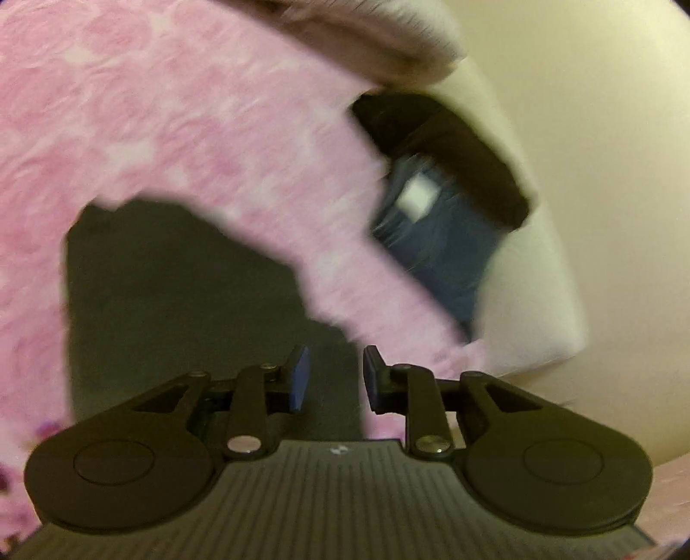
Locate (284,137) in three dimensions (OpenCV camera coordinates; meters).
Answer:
(-0.079, -0.203, 0.436)

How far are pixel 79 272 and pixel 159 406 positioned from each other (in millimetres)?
187

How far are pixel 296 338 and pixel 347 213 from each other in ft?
0.804

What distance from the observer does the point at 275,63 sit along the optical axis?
1.578ft

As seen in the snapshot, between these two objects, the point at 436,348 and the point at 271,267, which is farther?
the point at 436,348

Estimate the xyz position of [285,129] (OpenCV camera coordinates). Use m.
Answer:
(-0.080, -0.221, 0.444)

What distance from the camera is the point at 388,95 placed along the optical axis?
0.567 m

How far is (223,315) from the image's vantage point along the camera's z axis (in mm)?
266

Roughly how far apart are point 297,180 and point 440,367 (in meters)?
0.385

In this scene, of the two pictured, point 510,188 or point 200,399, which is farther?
point 510,188

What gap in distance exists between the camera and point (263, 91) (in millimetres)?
432

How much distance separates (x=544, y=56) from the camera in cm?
57.3

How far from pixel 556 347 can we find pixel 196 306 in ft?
2.696

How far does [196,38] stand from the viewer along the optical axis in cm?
34.9

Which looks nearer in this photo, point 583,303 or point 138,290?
point 138,290

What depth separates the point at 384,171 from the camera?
0.654 metres

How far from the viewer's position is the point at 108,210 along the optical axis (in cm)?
21.7

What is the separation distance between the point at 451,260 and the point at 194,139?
1.537 feet

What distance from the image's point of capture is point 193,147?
309 mm

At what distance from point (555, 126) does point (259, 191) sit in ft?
2.520

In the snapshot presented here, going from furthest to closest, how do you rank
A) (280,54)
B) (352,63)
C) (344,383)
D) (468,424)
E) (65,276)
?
(352,63), (280,54), (344,383), (65,276), (468,424)

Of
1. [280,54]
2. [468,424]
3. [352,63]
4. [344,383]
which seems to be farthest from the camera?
[352,63]

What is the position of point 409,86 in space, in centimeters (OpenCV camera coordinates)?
(19.3, -52.4, 76.3)
